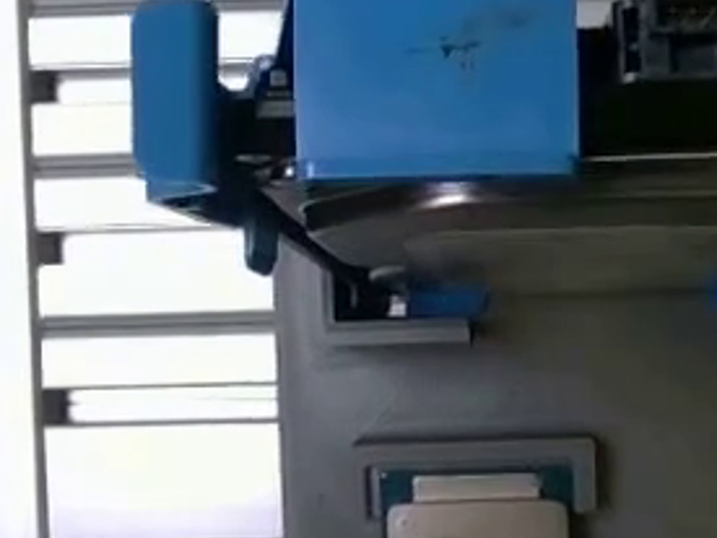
1. What is the true 3D distance from the spot at pixel (x=632, y=500) to the spot at pixel (x=198, y=372)?
11.0 cm.
2. Please report the distance between the lens and the spot at pixel (x=162, y=133).
8.9 cm.
3. Say the depth of the spot at pixel (x=668, y=466).
23.4 cm.
4. For my depth test, please say which of the spot at pixel (x=258, y=406) and the spot at pixel (x=526, y=53) is the farther object.
The spot at pixel (x=258, y=406).
5. Depth to the spot at pixel (x=588, y=50), please.
9.7 cm.
6. From this vantage point, how far off is the spot at pixel (x=632, y=500)?
23.4 cm.
7. Is the spot at pixel (x=198, y=372) less than 14 cm from the camera?
No.
